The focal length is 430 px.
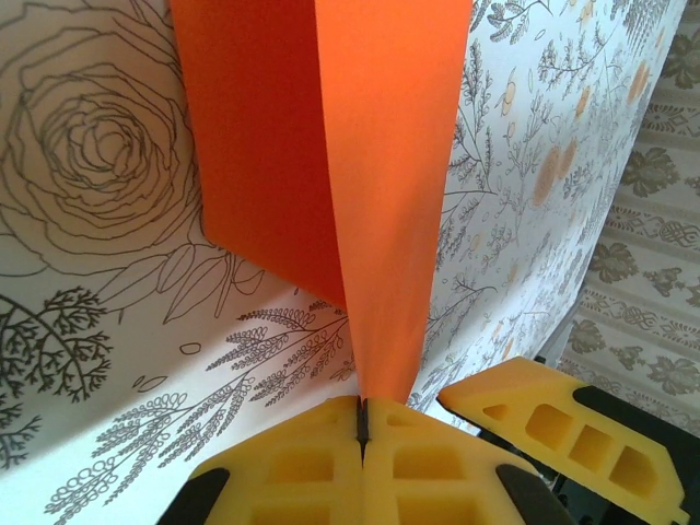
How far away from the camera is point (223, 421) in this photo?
112 millimetres

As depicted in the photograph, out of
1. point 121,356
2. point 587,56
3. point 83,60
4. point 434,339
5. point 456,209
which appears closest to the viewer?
point 83,60

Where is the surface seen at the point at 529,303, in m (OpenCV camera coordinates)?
(0.154, 0.035, 0.372)

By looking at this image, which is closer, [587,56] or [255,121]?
[255,121]

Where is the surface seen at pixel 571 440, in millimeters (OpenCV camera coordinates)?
(62, 50, 120)

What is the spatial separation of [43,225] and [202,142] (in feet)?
0.091

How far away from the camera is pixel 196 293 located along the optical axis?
9.1 cm

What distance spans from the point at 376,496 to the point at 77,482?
2.60 inches

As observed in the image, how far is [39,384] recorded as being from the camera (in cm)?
7.2

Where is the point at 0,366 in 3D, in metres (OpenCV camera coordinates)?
(-0.056, 0.016, 0.066)

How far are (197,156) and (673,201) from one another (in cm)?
66.9

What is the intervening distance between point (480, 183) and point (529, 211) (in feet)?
0.314

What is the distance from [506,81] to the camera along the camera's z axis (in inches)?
6.80

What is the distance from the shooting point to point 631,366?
675mm

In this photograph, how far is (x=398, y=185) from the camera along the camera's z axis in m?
0.095

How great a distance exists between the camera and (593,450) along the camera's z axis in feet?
0.395

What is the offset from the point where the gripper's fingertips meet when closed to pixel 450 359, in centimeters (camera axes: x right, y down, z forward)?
(5.4, 2.2, 15.5)

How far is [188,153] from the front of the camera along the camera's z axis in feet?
0.256

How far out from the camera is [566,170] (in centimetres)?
30.3

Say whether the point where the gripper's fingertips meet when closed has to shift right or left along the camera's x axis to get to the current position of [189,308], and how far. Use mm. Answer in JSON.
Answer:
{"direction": "left", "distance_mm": 37}

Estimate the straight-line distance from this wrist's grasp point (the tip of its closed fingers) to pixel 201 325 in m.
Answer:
0.041

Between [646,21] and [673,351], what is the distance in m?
0.499

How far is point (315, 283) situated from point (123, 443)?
0.180 feet

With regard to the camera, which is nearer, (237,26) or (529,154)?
(237,26)

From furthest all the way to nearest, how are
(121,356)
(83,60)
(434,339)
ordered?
(434,339) > (121,356) > (83,60)

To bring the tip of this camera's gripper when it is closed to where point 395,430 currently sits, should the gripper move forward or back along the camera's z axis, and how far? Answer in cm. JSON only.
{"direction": "back", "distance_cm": 2.0}

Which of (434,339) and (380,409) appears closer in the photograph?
(380,409)
